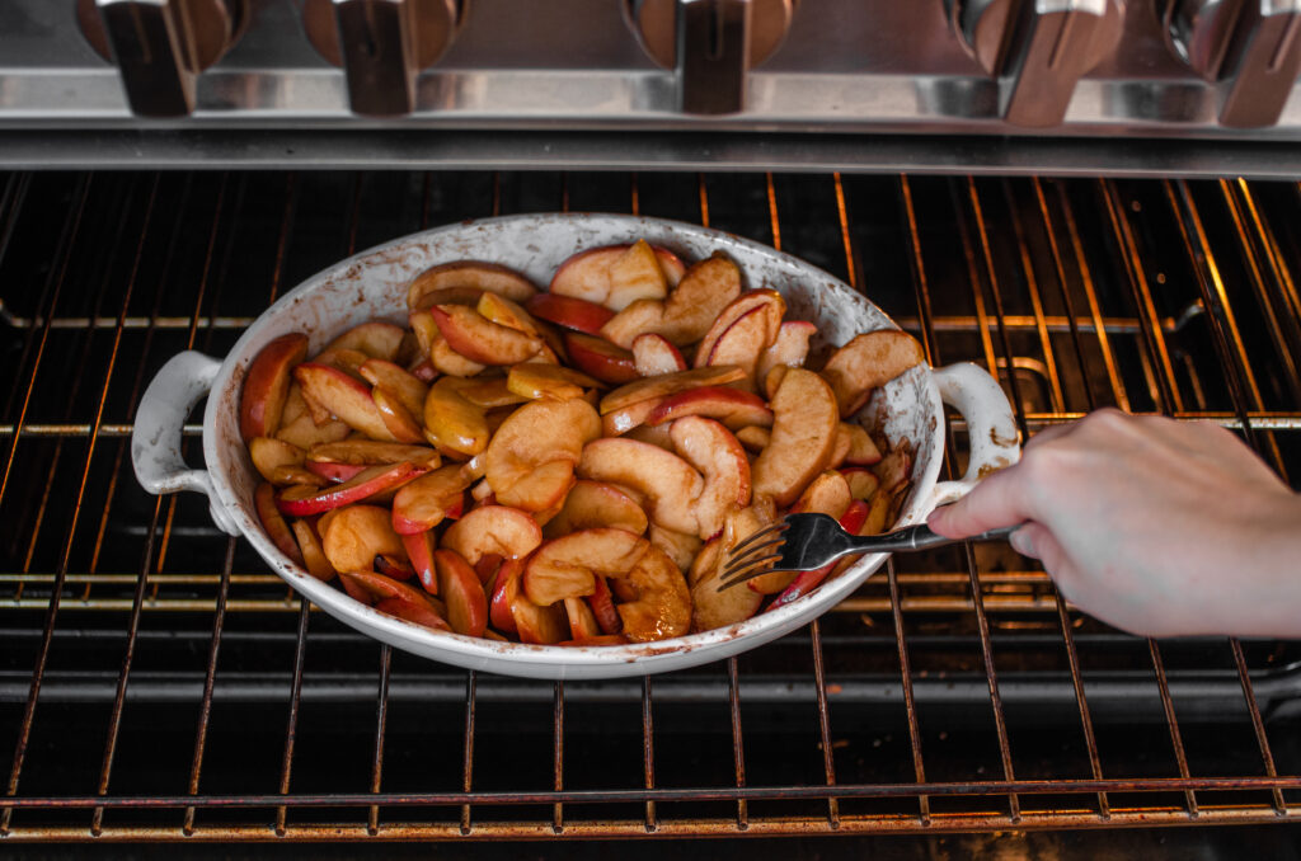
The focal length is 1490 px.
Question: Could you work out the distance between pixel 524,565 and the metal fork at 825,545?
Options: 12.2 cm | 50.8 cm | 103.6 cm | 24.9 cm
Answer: 12.2 cm

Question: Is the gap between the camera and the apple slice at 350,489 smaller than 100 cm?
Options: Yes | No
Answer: Yes

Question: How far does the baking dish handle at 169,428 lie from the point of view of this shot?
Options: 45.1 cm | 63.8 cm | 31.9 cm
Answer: 63.8 cm

